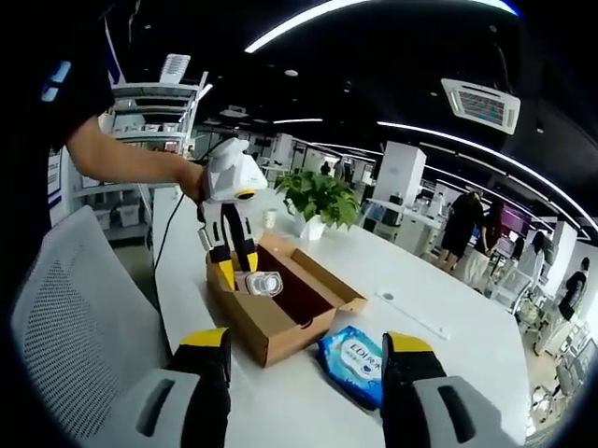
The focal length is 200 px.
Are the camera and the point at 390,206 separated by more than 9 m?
No
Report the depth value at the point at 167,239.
0.59 m
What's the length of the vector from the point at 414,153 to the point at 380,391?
5.90 m
